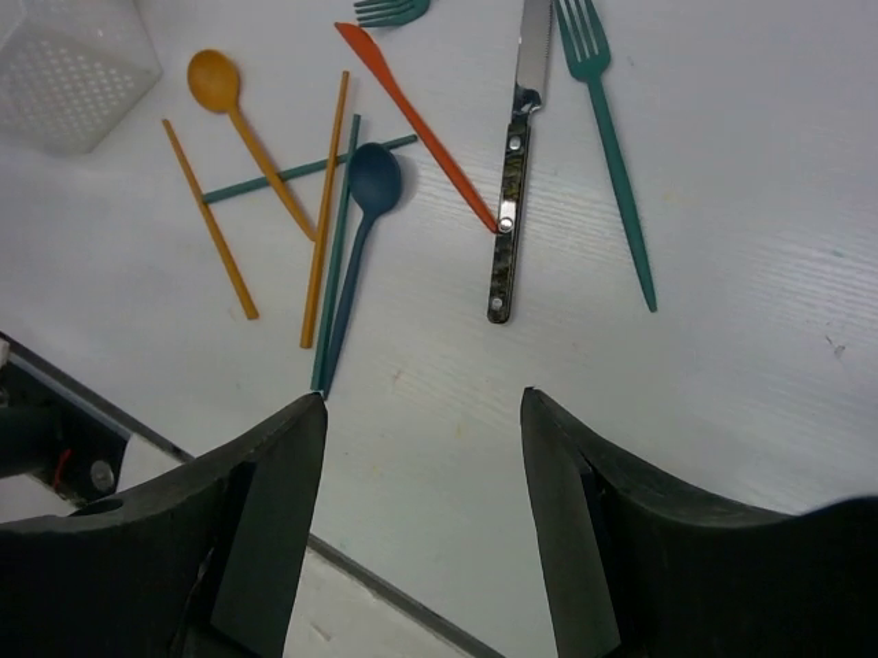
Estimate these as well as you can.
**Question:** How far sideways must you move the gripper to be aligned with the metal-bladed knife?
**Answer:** Right: 0.058 m

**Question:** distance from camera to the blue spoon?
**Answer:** Approx. 0.342 m

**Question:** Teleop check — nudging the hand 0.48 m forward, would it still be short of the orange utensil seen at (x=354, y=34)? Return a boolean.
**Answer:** False

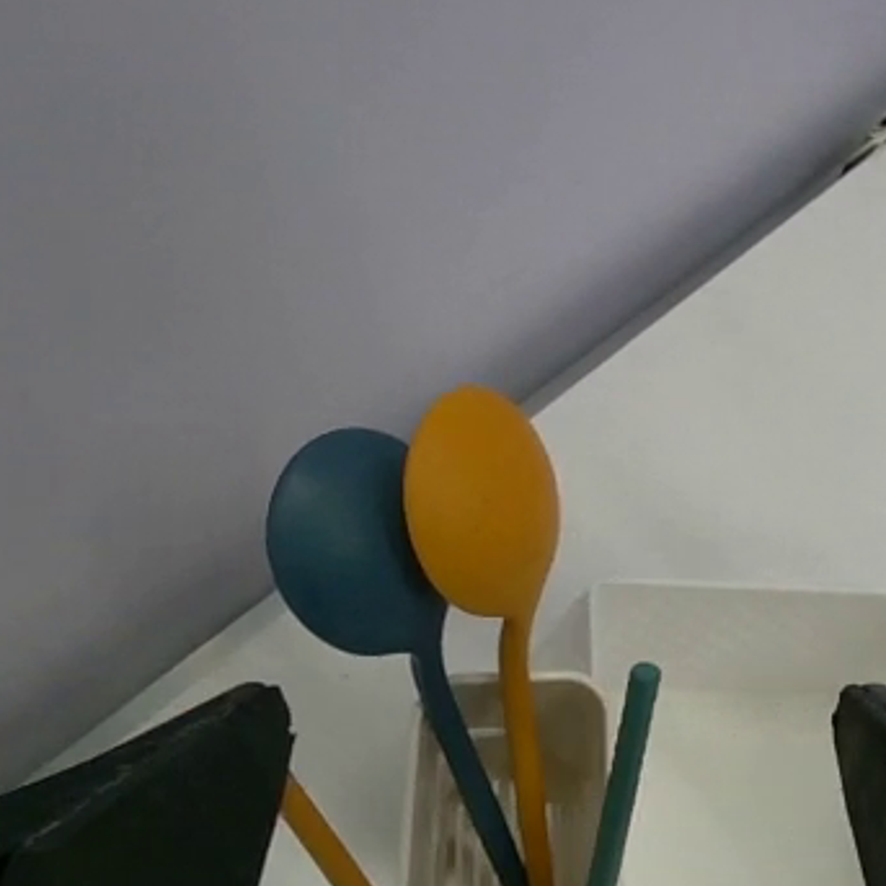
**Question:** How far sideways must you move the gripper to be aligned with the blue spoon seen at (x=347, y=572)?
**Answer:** Left: 0.039 m

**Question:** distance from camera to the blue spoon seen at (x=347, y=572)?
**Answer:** Approx. 0.183 m

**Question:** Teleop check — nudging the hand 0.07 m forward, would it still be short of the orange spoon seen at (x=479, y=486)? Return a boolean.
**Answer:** False

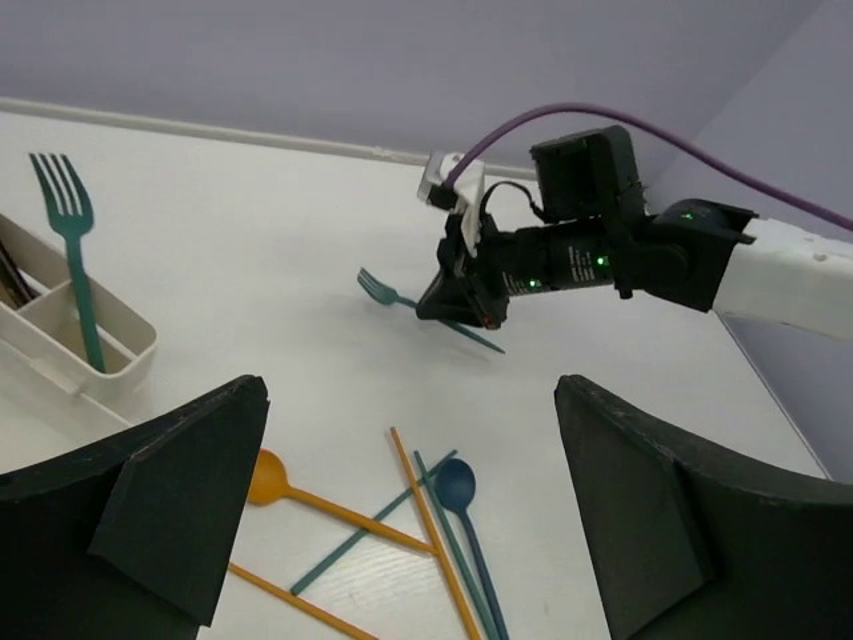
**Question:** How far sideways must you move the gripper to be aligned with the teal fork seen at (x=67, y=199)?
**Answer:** Left: 0.194 m

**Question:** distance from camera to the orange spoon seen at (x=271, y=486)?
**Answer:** Approx. 0.398 m

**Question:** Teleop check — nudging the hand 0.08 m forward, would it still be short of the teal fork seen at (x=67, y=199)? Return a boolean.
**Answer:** True

